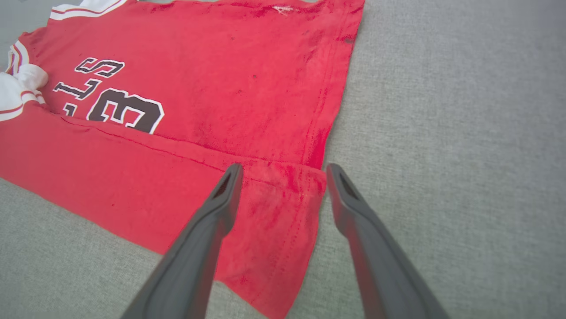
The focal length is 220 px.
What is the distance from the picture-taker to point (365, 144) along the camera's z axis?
0.486 ft

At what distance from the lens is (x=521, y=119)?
0.462 ft

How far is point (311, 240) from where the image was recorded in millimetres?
130

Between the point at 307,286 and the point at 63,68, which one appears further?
the point at 63,68

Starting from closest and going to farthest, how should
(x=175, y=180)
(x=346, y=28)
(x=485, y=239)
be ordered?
(x=485, y=239) < (x=175, y=180) < (x=346, y=28)

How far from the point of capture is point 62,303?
0.15m

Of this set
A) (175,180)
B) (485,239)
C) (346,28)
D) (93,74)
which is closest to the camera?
(485,239)

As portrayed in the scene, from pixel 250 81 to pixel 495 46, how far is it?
20.6cm

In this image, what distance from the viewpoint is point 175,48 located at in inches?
8.67

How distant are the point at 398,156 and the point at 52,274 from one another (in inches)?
10.60

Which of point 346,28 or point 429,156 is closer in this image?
point 429,156

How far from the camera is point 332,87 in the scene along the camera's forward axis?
0.17 metres

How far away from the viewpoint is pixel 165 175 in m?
0.16

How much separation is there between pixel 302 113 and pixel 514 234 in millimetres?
149

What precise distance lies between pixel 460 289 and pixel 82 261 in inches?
9.73

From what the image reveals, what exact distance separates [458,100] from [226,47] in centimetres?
20.1

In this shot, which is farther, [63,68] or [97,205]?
[63,68]

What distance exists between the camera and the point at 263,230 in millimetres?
133

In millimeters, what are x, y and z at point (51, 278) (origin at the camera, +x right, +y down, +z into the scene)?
(-176, 93, 154)

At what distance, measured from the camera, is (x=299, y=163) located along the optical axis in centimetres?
14.6

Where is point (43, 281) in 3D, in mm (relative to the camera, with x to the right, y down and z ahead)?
(-184, 96, 155)

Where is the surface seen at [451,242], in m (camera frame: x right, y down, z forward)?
(0.098, 0.048, 0.120)

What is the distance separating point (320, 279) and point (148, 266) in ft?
0.37
